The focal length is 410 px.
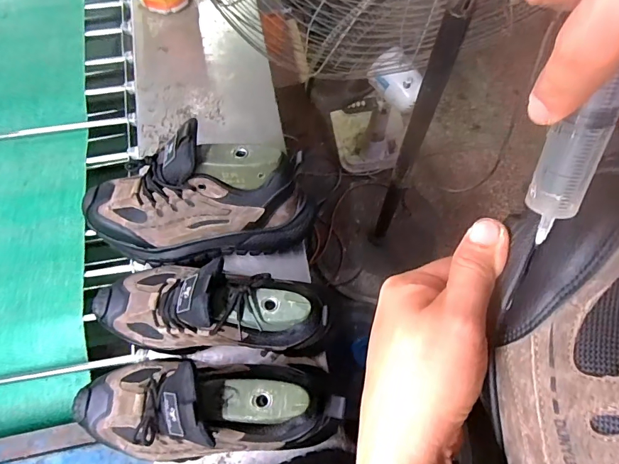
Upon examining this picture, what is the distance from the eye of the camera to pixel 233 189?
50.2 centimetres

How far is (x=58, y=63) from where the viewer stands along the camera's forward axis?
0.779 meters

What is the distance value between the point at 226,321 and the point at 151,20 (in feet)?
2.036

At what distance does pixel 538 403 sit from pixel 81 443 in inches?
22.32

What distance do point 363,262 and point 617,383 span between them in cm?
117.6

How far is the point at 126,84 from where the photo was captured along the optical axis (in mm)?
767

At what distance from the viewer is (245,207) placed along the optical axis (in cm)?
51.0

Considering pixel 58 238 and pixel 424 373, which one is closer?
pixel 424 373

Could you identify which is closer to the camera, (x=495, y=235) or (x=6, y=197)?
(x=495, y=235)

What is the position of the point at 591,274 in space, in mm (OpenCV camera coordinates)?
(125, 19, 179)

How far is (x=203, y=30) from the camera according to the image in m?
0.754

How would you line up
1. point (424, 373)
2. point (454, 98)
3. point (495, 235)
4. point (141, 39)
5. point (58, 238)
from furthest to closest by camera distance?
point (454, 98), point (141, 39), point (58, 238), point (495, 235), point (424, 373)

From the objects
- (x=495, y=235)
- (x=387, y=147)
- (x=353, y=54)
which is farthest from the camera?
(x=387, y=147)

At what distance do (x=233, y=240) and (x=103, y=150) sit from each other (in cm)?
36.2

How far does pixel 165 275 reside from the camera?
0.525 metres

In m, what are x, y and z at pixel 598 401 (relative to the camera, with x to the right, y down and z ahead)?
(0.123, 0.072, 0.172)

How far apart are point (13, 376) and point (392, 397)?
63.4cm

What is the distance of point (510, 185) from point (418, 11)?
74.2cm

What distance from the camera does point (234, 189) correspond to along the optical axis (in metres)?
0.503

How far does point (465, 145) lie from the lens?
150.6 cm

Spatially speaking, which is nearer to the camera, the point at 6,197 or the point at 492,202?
the point at 6,197

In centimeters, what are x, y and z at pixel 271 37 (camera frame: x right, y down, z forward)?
(-9.6, -49.1, 102.5)

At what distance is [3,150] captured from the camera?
721mm
